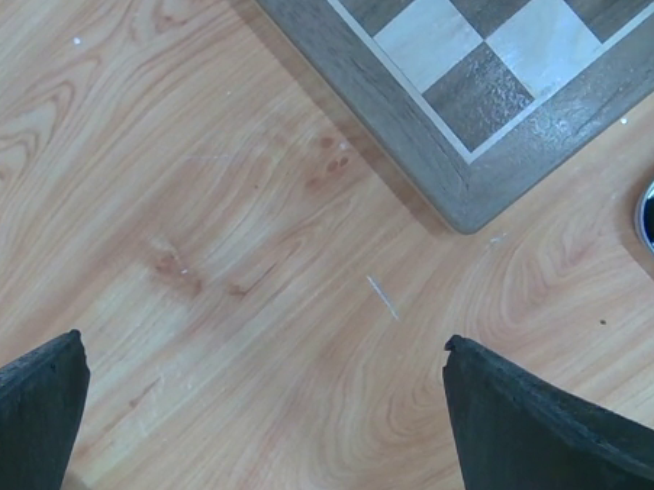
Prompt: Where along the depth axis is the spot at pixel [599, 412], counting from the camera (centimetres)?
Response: 10.3 cm

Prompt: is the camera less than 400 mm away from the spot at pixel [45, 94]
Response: Yes

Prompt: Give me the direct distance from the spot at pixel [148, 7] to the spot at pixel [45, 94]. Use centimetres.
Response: 6.4 cm

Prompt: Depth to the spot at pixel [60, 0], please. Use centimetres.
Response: 28.8 cm

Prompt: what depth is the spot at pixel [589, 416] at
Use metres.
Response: 0.100 m

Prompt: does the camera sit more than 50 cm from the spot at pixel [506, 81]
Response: No

